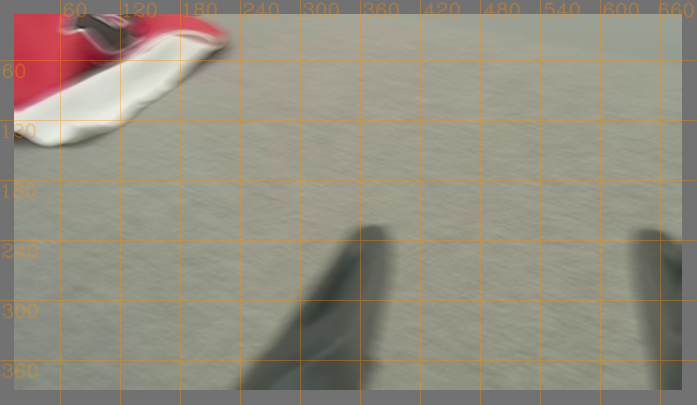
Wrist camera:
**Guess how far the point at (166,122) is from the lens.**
roughly 0.389 m

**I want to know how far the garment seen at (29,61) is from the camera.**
roughly 0.429 m

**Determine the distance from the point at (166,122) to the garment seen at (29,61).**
roughly 0.108 m

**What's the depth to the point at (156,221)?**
roughly 0.307 m

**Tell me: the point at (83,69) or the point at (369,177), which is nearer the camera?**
the point at (369,177)

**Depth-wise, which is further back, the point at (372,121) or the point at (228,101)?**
the point at (228,101)

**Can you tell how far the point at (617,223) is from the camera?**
roughly 0.229 m

